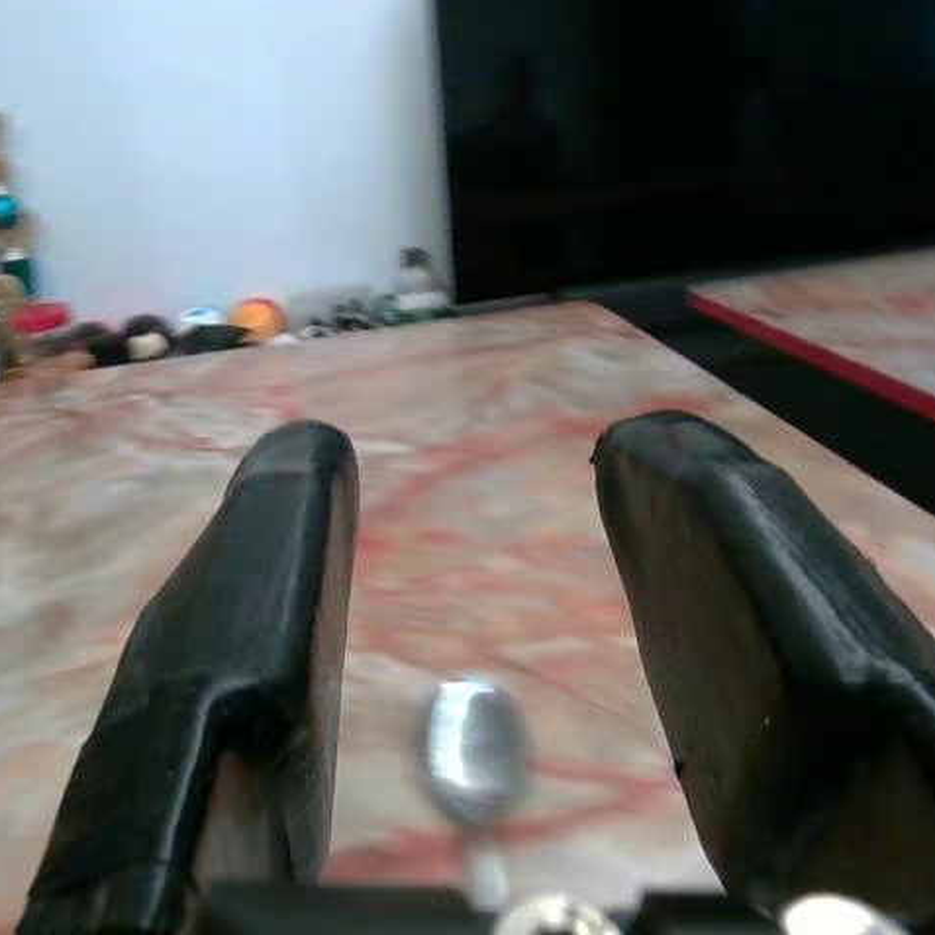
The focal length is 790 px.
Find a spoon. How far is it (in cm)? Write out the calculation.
Location: (475, 747)
Endpoints: (432, 793), (520, 793)
Apparent size = 520 - 432 = 88 px
Physical size ~ 3.2 cm
Depth = focal length * physical size / apparent size = 790 * 3.2 / 88 = 28.7 cm
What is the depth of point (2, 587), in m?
0.482
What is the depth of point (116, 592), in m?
0.459
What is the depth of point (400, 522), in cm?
50.5
